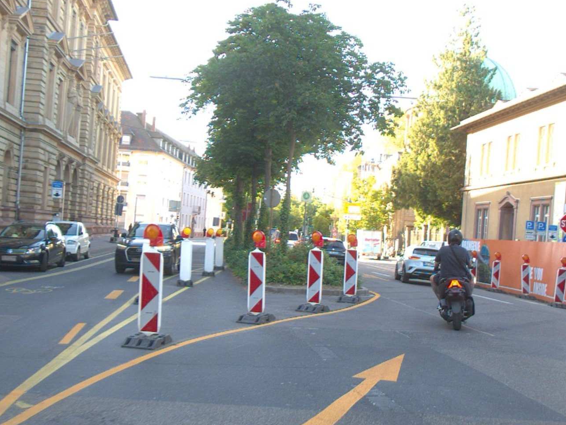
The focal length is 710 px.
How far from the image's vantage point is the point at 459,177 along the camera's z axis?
5622 centimetres

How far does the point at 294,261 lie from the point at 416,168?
3800cm

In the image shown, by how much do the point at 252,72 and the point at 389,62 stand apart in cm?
392

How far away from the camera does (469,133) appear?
54497mm

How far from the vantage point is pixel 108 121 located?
6265 cm

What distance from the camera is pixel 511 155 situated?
47100mm

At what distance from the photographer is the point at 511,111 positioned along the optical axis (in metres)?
47.3

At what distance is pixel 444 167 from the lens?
5620 cm

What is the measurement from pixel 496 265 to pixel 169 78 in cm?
1739

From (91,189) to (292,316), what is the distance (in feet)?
136

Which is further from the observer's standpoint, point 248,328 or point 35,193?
point 35,193

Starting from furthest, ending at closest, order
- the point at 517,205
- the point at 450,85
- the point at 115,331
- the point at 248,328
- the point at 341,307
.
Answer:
1. the point at 450,85
2. the point at 517,205
3. the point at 341,307
4. the point at 248,328
5. the point at 115,331

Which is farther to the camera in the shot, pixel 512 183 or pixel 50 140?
pixel 512 183

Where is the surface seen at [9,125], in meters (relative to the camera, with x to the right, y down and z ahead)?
(-12.70, -3.85, 32.54)

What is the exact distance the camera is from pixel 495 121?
49.9 m

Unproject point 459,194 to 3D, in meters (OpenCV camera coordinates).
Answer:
(13.95, -1.33, 57.32)

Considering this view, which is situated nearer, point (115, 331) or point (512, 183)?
point (115, 331)

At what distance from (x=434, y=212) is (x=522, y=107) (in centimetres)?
1408

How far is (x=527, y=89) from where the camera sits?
46.9 metres

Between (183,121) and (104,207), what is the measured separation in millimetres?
28529

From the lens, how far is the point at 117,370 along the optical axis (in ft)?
24.4

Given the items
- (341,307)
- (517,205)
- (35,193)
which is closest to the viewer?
(341,307)

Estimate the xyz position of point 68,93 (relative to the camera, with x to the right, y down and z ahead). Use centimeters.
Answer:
(-1291, -684, 4245)
